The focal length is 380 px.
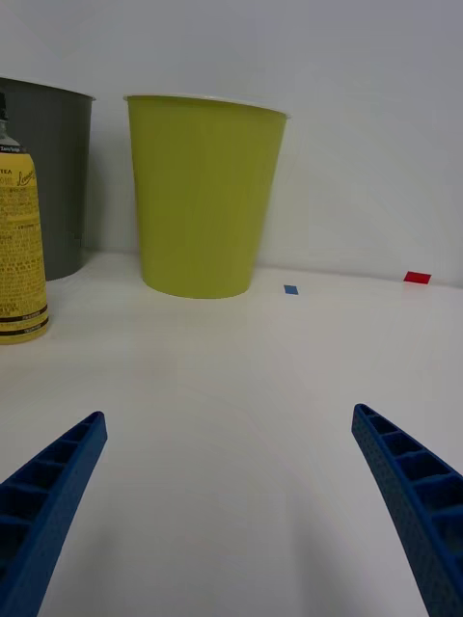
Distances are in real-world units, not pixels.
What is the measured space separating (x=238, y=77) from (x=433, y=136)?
0.310m

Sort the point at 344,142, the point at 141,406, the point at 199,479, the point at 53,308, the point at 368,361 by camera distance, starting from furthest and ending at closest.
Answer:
the point at 344,142 > the point at 53,308 > the point at 368,361 > the point at 141,406 > the point at 199,479

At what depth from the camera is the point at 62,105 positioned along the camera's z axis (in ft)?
1.398

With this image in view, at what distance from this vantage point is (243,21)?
517 mm

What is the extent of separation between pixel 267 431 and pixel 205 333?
0.513 feet

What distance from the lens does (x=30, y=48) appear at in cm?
53.1

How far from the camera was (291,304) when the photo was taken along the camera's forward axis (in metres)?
0.511

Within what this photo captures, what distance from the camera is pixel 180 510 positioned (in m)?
0.207

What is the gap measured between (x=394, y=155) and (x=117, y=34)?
1.460ft

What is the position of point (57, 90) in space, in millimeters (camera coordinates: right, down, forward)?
(-191, -243, 414)

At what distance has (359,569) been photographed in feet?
0.612

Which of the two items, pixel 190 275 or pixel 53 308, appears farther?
pixel 190 275

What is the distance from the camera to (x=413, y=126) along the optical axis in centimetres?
57.0

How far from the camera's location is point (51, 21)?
517mm

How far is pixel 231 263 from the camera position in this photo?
19.21 inches

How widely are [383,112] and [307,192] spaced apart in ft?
0.516

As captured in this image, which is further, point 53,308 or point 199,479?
point 53,308

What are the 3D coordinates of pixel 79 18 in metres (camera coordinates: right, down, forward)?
(-0.207, -0.400, 0.516)

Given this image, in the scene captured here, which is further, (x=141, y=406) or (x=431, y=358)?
(x=431, y=358)

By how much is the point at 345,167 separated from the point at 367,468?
48.8 centimetres

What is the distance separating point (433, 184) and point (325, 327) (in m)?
0.345

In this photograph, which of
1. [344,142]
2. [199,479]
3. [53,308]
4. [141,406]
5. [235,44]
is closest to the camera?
[199,479]

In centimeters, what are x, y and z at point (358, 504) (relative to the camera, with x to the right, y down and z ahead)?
(7.6, 11.6, 22.2)
